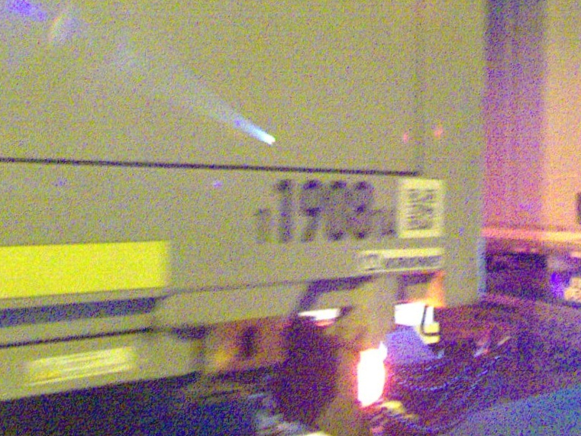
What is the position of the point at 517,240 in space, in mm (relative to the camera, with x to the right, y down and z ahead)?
(1241, 116, 4019)

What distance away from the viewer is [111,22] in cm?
154

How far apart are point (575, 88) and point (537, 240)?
792 mm

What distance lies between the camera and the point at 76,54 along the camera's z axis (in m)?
1.45

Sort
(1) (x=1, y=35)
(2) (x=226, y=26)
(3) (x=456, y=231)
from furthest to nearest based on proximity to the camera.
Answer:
(3) (x=456, y=231) > (2) (x=226, y=26) > (1) (x=1, y=35)

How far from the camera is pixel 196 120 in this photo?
163 centimetres

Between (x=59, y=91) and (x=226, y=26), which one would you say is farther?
(x=226, y=26)

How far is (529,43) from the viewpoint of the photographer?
3939mm

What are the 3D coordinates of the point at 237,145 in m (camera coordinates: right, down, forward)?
(-0.11, -0.15, 1.66)

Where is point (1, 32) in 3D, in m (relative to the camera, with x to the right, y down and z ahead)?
(-0.49, -0.31, 1.37)

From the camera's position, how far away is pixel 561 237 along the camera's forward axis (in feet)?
12.5

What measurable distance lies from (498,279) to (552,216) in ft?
1.44

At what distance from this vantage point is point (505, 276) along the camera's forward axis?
158 inches

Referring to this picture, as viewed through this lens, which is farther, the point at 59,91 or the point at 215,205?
the point at 215,205

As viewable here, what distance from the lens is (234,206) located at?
171cm

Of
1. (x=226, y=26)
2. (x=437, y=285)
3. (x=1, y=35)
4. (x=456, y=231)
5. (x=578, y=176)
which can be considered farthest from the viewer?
(x=437, y=285)

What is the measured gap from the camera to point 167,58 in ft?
5.18

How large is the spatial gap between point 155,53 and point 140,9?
85 mm

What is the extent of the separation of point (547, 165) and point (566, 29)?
0.68 m

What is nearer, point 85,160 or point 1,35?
point 1,35

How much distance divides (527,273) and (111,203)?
3028 mm

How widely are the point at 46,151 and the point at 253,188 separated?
0.43 m

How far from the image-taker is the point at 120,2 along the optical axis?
1.63 metres
